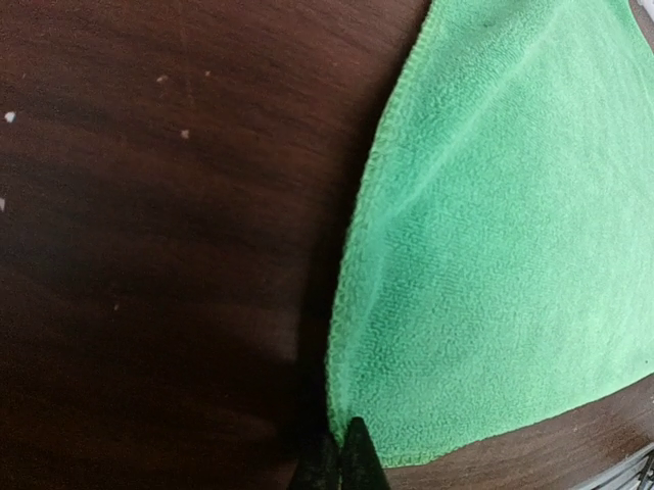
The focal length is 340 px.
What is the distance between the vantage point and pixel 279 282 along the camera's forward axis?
3.39 inches

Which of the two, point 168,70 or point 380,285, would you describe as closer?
point 168,70

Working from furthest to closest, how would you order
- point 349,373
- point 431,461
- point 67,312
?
1. point 431,461
2. point 349,373
3. point 67,312

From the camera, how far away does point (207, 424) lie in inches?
3.22

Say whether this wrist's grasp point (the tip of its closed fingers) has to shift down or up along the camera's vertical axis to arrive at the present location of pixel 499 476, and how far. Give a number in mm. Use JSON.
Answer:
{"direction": "down", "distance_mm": 56}

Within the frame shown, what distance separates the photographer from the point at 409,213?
0.095 metres

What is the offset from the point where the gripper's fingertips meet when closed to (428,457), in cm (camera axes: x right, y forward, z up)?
(3.3, 1.5, -2.1)

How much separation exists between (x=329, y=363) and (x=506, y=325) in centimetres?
6.8

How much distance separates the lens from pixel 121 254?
0.071 metres

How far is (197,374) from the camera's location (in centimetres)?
8.0

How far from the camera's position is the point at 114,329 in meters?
0.071

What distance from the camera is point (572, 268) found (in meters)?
0.127

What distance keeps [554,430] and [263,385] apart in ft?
0.540

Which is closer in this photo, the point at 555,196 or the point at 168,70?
the point at 168,70

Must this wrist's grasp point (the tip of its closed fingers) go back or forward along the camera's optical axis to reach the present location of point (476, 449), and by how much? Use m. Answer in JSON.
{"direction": "forward", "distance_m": 0.028}

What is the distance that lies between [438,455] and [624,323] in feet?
0.496

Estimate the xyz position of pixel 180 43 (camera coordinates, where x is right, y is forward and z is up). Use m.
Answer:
(-0.040, 0.070, 0.054)

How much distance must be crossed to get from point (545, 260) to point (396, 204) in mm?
73

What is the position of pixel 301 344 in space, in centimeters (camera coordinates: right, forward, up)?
(-0.9, 9.0, -2.4)

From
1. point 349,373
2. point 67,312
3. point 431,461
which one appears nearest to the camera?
point 67,312

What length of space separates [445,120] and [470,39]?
38 mm

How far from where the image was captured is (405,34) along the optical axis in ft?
0.307

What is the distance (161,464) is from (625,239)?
0.770 ft

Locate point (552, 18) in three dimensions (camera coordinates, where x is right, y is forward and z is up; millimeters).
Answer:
(101, 112, 110)

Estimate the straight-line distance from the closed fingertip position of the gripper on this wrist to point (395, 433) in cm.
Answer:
2.0

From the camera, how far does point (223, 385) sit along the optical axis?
0.271 feet

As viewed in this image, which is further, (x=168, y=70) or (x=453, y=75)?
(x=453, y=75)
